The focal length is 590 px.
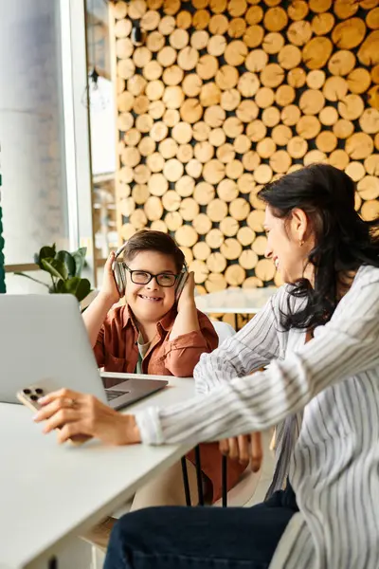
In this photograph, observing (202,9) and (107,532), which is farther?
(202,9)

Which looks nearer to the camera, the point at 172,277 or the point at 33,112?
the point at 172,277

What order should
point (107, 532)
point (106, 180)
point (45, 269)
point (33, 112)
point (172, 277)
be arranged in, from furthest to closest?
point (106, 180) > point (33, 112) > point (45, 269) > point (172, 277) > point (107, 532)

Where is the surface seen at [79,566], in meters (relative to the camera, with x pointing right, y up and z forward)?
(-0.30, -0.77, 1.62)

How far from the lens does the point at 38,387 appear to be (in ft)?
3.44

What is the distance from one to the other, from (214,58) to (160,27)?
0.49m

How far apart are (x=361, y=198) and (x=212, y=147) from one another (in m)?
1.08

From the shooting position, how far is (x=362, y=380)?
39.9 inches

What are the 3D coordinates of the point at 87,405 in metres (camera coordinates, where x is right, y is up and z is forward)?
(-0.16, -0.18, 0.90)

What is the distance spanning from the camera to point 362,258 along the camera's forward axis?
3.57 feet

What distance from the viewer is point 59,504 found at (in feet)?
2.39

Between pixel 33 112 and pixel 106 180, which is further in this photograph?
pixel 106 180

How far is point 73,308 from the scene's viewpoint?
1.01m

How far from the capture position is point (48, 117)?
3859mm

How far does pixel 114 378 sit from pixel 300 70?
10.2 feet

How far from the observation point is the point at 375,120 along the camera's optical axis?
12.3ft

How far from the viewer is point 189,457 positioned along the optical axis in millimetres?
1353

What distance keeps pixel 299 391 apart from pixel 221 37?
3678mm

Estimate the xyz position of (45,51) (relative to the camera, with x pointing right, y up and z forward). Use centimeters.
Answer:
(-93, 150, 382)

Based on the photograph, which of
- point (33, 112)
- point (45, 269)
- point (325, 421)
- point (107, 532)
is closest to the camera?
point (325, 421)

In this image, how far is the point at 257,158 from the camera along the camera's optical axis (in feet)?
13.3

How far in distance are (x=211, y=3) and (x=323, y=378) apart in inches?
149

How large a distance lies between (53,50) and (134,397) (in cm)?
336
